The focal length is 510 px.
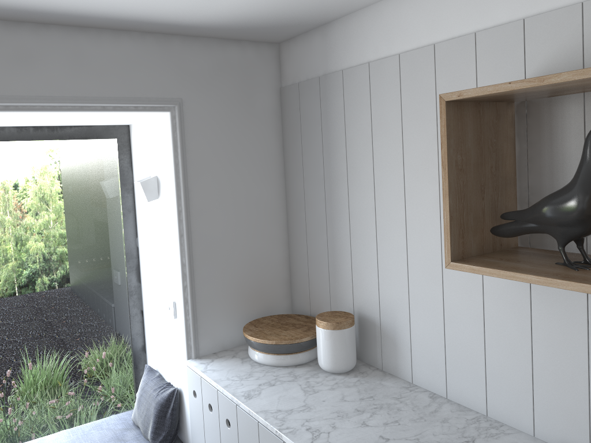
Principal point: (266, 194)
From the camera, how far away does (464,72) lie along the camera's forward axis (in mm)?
1574

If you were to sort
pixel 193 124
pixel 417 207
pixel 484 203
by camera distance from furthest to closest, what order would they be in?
pixel 193 124, pixel 417 207, pixel 484 203

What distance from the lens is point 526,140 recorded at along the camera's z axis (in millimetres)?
1425

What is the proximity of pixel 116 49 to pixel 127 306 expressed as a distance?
134cm

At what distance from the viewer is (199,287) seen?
2.25 m

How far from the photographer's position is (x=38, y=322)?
8.06 feet

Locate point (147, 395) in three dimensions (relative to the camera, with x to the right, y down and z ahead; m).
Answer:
(-0.56, 0.96, 2.43)

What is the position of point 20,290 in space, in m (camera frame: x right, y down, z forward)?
(-1.16, 0.46, 2.41)

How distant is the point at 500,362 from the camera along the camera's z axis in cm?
155

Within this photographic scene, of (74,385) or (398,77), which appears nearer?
(398,77)

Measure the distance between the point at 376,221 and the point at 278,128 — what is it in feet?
2.42

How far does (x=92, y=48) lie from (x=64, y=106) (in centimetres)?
25

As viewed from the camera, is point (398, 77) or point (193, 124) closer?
point (398, 77)

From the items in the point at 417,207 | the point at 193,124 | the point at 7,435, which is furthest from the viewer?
the point at 7,435

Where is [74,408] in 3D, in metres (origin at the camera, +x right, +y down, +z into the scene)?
(-0.96, 1.07, 2.55)

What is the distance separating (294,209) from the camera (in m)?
2.42

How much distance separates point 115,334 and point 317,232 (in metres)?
1.21

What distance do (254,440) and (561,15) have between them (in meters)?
1.58

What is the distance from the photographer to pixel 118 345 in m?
2.66

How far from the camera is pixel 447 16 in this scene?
162 cm

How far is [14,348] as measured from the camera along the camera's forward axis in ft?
7.89

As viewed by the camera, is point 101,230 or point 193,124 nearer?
point 193,124

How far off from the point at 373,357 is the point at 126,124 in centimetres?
163
